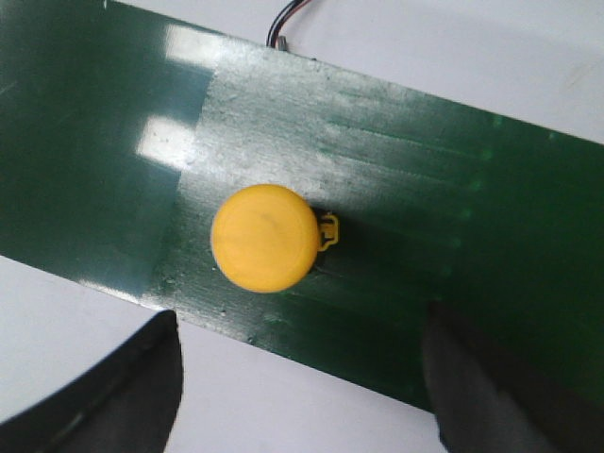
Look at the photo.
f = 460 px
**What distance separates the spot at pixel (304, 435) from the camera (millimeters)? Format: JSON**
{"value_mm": 304}

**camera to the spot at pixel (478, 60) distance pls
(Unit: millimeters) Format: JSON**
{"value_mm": 290}

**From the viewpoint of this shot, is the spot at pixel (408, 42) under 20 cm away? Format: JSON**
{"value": false}

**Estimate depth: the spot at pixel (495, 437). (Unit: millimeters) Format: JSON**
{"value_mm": 78}

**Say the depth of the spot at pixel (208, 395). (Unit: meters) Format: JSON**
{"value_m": 0.31}

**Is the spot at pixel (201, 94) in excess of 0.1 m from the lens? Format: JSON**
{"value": true}

